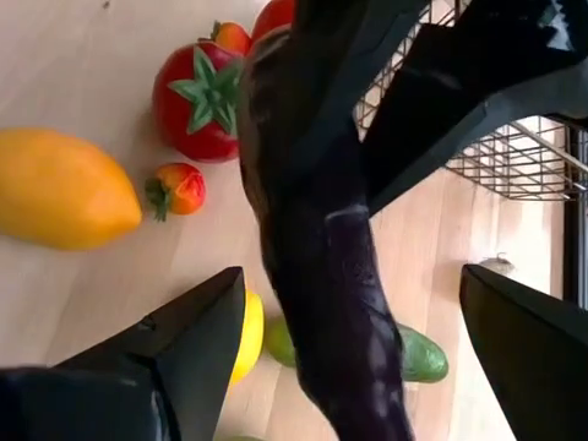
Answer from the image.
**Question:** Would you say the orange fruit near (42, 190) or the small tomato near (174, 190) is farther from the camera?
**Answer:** The small tomato

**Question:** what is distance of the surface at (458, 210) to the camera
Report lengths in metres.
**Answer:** 0.413 m

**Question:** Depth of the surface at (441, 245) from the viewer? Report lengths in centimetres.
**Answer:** 39.1 cm

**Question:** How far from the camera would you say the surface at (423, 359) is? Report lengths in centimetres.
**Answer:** 30.2 cm

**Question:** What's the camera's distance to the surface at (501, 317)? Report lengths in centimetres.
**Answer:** 8.4 cm

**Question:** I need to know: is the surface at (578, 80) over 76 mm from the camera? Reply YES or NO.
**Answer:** YES

